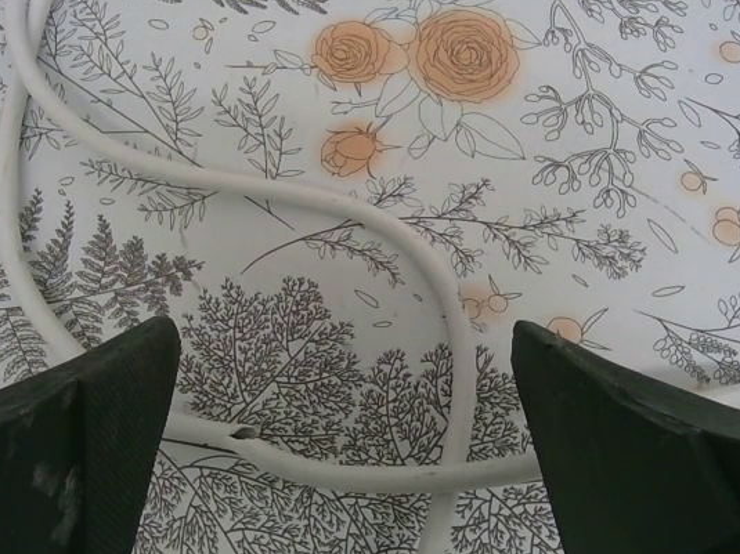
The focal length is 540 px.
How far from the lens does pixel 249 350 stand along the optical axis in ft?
0.565

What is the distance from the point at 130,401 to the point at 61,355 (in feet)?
0.227

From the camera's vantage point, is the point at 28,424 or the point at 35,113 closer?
the point at 28,424

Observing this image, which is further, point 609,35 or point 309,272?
point 609,35

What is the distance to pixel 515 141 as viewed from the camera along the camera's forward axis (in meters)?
0.191

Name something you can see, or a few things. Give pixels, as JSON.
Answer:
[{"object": "looping white cable", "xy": [458, 344]}]

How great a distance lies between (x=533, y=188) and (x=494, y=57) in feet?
0.171

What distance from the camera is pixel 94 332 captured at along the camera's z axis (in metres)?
0.172

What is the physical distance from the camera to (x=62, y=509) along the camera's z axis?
8.9 cm

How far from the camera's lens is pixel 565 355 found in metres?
0.114

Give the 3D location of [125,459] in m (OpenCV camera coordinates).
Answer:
(-0.052, 0.039, 0.113)

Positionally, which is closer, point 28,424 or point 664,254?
point 28,424

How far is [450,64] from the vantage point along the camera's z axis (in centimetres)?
19.7

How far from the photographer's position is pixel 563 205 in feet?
0.611

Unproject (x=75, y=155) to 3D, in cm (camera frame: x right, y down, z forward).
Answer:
(-10.4, -4.3, 18.4)

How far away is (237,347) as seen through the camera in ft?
0.565

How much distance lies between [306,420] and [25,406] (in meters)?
0.095

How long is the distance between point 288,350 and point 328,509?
0.049m
